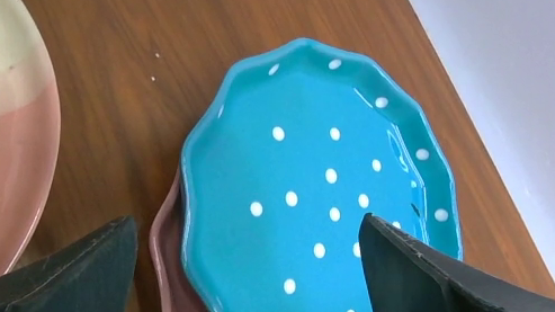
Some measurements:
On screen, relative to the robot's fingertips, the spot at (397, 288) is lower.
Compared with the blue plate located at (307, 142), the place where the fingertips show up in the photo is lower.
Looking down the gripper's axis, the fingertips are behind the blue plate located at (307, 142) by 9.3 centimetres.
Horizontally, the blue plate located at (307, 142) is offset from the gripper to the right.
